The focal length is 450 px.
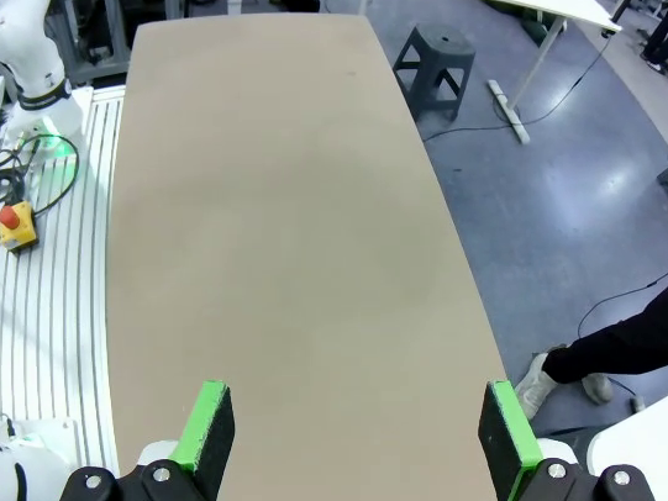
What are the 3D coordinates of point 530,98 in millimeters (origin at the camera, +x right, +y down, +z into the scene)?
(1229, -978, 2534)

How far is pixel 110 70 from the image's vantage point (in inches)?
75.31

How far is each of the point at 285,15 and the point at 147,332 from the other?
0.859 m

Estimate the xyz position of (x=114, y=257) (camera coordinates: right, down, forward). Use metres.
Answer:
(-0.352, 0.007, 0.659)

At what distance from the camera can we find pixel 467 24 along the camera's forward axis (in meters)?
2.860

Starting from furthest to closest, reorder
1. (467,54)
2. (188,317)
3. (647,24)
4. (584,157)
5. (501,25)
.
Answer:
1. (647,24)
2. (501,25)
3. (584,157)
4. (467,54)
5. (188,317)

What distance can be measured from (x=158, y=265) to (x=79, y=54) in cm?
183.6

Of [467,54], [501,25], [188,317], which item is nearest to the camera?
[188,317]

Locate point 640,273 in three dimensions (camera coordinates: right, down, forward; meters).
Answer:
(1.632, 0.099, 1.997)

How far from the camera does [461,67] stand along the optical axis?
196.8cm

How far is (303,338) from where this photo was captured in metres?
0.646

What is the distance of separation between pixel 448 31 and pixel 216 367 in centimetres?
200.9

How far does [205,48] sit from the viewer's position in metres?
0.933

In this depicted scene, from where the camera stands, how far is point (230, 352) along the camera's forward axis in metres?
0.619

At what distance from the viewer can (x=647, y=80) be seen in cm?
316.1

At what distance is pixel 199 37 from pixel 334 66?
13.04 inches

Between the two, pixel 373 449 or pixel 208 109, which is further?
pixel 208 109

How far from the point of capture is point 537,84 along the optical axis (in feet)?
8.631

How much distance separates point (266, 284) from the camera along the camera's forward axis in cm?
67.9

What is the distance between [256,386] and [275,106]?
0.549 m

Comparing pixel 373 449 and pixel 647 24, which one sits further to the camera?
pixel 647 24

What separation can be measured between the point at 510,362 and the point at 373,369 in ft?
3.984

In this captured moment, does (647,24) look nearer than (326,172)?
No
